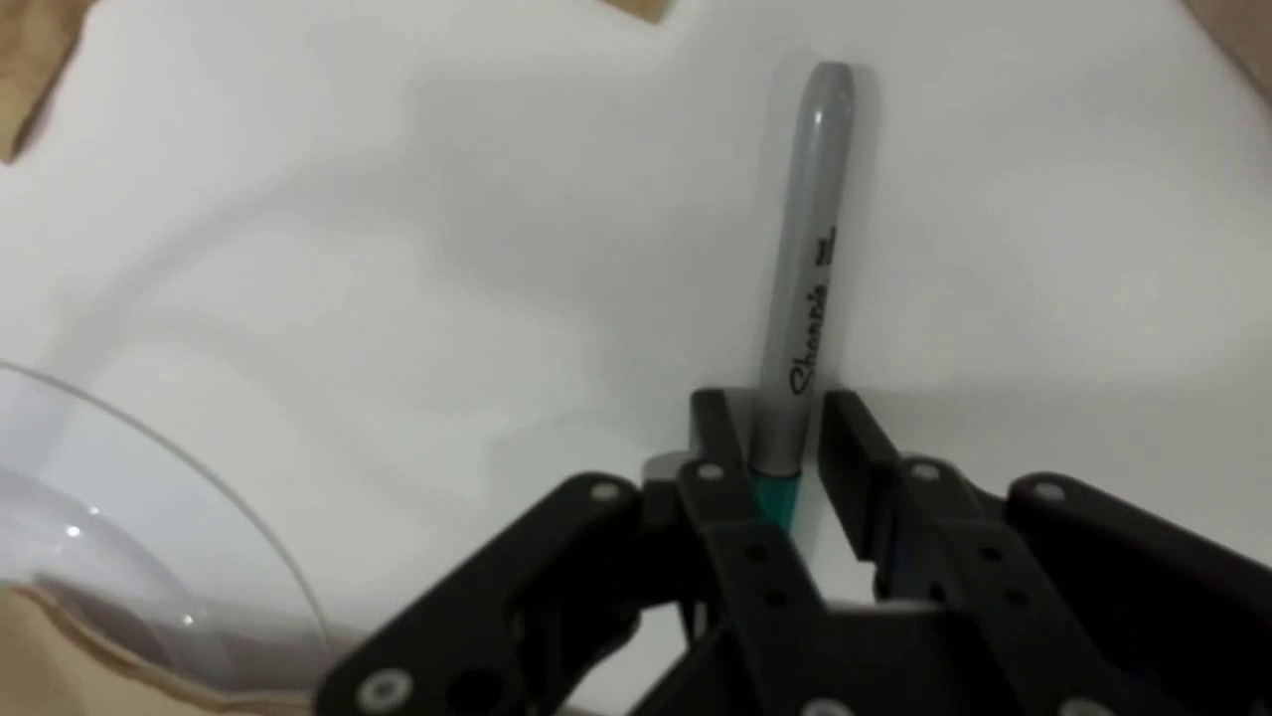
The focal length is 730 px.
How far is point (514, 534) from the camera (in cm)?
10.9
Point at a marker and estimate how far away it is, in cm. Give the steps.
Location: (815, 190)
Endpoints: (774, 290), (828, 298)
Size in the image = √((828 − 774)² + (298 − 290)²) = 55 px
Physical size ≈ 1.1 cm
Depth = focal length × physical size / size in the image = 730 × 1.1 / 55 = 14.6 cm
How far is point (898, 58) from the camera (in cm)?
14.2
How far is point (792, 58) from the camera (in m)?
0.141
